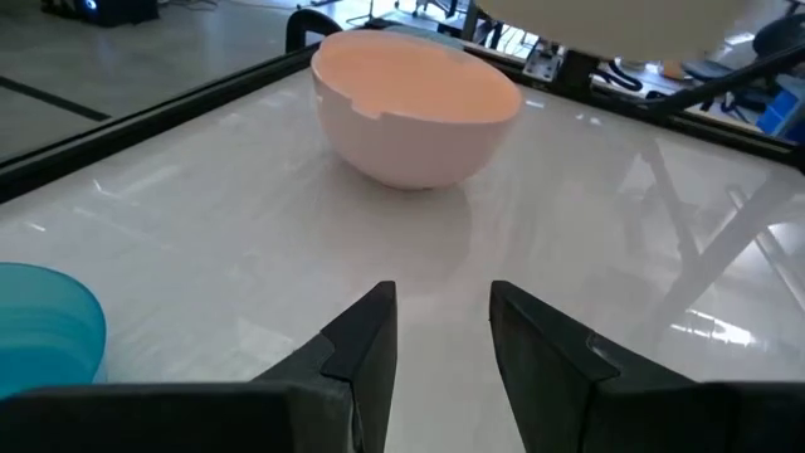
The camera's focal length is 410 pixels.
Fingertips: closer than 22 cm to the pink bowl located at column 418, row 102? Write 1 for yes and 0 for no. 0
